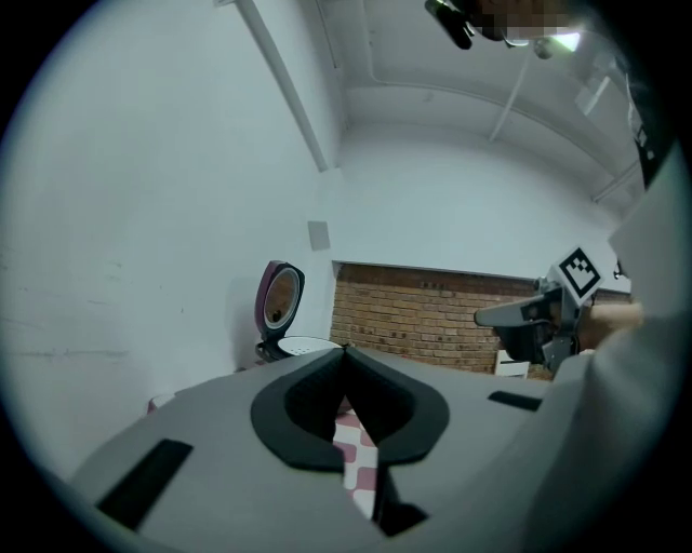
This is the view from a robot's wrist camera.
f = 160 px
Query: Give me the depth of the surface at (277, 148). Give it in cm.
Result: About 66.1 cm.
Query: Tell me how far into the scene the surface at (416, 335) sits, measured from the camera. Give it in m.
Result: Looks like 1.151 m.
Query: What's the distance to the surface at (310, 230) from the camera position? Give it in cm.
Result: That's 112.9 cm.
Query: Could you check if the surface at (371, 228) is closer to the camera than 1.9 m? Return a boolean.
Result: true
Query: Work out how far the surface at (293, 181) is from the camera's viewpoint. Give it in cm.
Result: Estimated at 85.7 cm.
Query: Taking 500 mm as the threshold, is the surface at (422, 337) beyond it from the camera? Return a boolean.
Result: true
